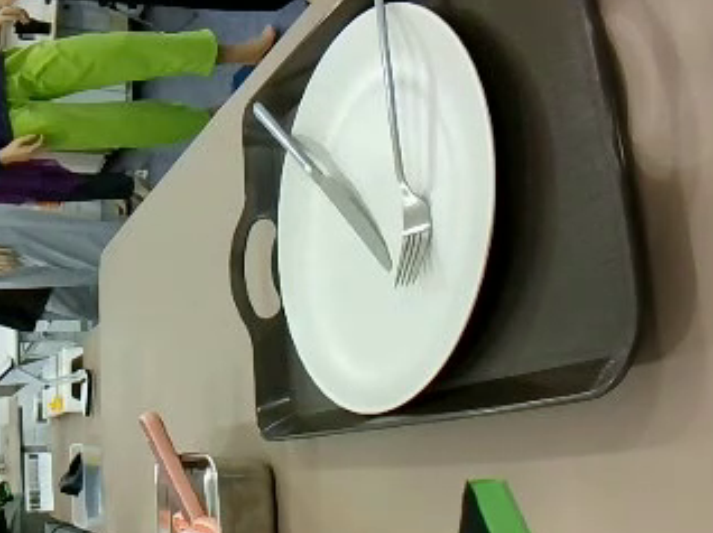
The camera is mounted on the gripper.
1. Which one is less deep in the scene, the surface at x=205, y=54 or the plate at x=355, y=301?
The plate at x=355, y=301
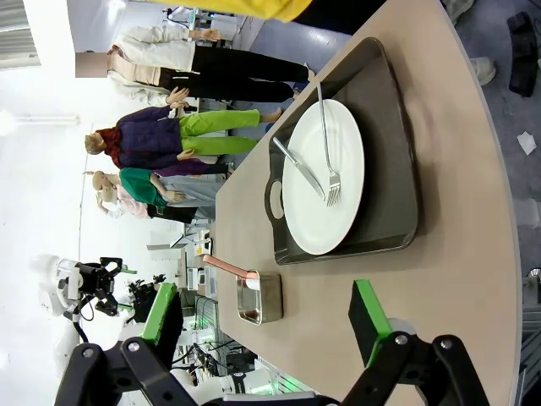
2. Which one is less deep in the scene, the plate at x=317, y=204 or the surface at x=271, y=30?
The plate at x=317, y=204
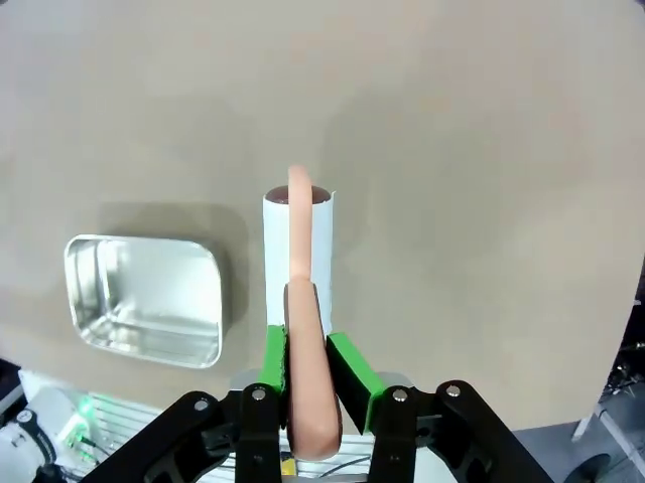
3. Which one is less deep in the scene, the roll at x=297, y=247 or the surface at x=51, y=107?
The roll at x=297, y=247
